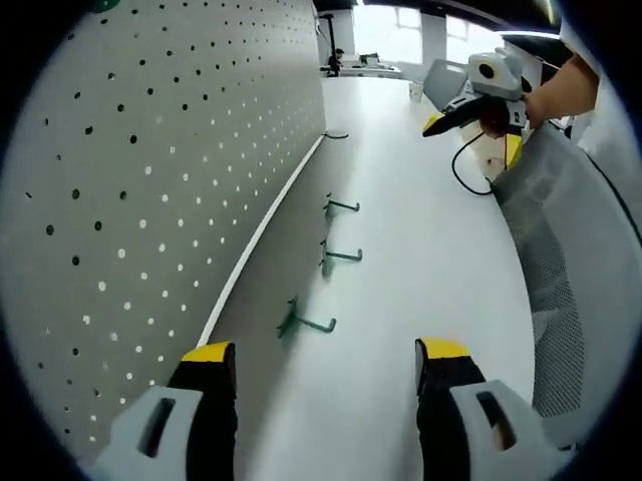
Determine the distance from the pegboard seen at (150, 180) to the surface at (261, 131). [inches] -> 6.1 inches
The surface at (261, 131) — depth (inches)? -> 8.7 inches
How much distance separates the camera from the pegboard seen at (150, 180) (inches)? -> 4.1 inches
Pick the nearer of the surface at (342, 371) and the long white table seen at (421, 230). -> the surface at (342, 371)
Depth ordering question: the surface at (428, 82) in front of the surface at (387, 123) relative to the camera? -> no
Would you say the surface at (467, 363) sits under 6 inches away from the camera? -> yes
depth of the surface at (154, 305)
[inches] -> 4.6 inches
